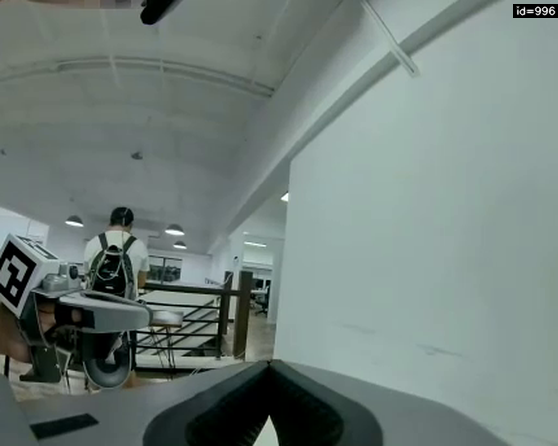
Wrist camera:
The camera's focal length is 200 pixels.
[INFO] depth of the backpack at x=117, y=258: 103.9 centimeters
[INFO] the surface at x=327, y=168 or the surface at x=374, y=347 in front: the surface at x=374, y=347
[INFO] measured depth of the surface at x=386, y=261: 63.6 centimeters
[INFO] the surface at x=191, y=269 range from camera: 475.6 centimeters
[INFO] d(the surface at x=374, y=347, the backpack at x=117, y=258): 150.1 centimeters
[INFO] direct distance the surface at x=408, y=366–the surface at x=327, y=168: 101.4 centimeters
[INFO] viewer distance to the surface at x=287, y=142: 163.2 centimeters
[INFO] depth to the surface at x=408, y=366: 42.4 centimeters
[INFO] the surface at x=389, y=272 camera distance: 60.8 centimeters
